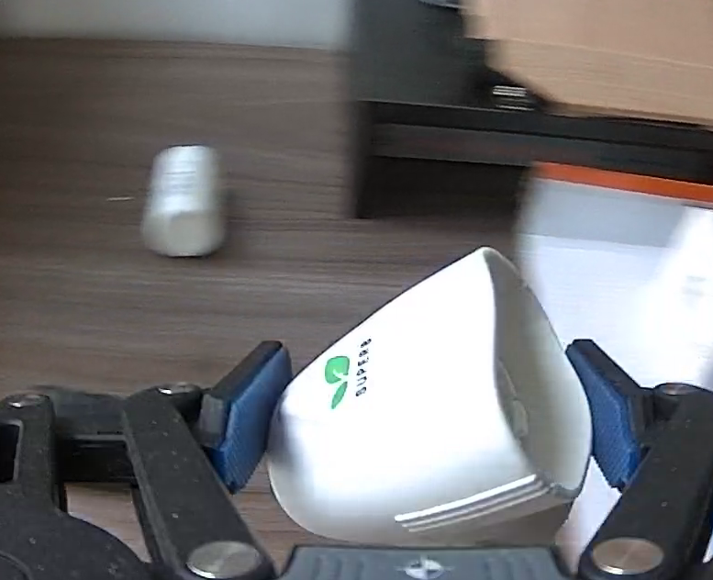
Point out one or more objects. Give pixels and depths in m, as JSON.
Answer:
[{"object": "white cup", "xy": [432, 418], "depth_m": 0.104}]

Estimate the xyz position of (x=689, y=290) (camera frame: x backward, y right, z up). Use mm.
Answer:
(-322, 169, -4)

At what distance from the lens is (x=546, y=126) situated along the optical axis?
0.338 metres

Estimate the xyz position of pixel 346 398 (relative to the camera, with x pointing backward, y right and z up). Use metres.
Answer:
(-0.118, -0.002, -0.019)

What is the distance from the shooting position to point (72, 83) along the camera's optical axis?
457 millimetres

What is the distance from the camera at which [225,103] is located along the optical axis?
1.502 ft

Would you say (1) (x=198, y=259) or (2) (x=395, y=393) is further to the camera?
(1) (x=198, y=259)

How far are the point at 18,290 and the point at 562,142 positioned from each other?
324mm

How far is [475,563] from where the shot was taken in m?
0.064

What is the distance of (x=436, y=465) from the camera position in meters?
0.103

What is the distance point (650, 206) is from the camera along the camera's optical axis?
367mm

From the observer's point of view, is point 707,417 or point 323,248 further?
point 323,248

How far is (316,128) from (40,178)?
18.3 centimetres

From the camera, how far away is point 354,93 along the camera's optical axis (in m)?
0.337

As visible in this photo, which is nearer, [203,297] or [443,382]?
[443,382]

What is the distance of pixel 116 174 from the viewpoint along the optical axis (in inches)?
15.40

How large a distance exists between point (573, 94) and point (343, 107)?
0.622 ft

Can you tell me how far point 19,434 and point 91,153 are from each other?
13.87 inches
